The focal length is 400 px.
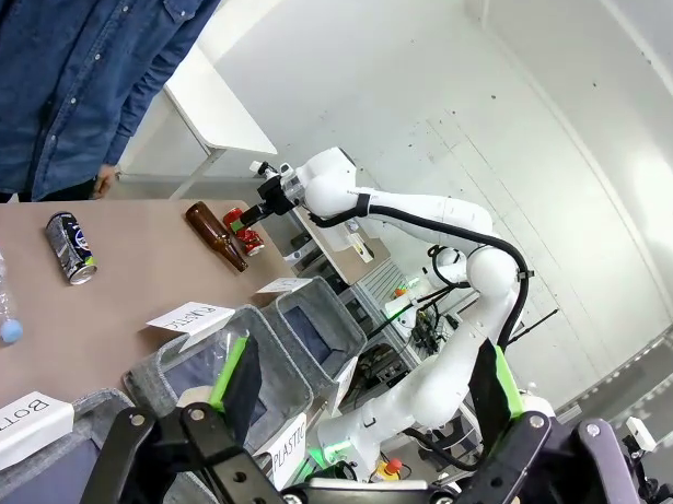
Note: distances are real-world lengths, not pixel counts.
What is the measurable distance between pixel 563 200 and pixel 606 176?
44.4cm

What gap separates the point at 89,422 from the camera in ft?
1.341

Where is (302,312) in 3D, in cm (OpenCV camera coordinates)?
(-9.0, 15.9, 104.0)

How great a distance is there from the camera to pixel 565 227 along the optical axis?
2.921 metres

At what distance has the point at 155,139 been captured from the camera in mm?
2072

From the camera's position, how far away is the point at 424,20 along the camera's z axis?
2728 mm

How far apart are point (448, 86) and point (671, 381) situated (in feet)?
10.046

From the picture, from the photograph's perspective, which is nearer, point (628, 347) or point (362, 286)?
point (362, 286)

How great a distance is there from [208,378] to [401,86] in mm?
3103

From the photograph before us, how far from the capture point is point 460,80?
301.7 centimetres

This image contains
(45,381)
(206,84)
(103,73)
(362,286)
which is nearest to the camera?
(45,381)

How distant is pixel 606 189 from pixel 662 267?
0.856 m

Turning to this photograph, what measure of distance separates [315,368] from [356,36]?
2.464 meters

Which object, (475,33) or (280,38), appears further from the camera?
(475,33)

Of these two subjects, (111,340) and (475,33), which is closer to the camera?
(111,340)

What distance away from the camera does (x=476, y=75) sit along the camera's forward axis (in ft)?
9.728

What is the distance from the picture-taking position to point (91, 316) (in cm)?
52.9

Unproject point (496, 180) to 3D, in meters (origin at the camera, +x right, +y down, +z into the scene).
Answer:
(1.315, -0.587, 3.064)

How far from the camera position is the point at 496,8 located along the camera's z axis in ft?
8.156

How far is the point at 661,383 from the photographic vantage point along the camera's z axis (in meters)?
2.278

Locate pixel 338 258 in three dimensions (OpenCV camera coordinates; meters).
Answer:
(0.011, 0.033, 2.025)

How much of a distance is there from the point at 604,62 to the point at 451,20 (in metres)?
1.452

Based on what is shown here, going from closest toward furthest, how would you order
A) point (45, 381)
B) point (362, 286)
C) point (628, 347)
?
point (45, 381)
point (362, 286)
point (628, 347)
